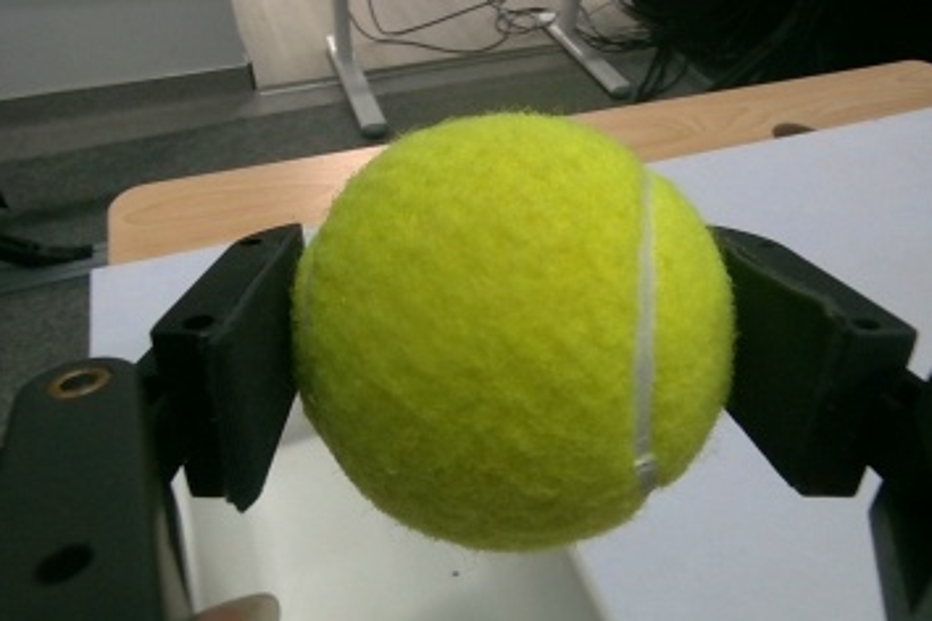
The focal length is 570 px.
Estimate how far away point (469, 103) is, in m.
1.71
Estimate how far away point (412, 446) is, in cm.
7.6
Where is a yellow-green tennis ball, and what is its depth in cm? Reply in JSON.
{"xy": [514, 327], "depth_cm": 7.0}
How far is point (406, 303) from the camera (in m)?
0.07
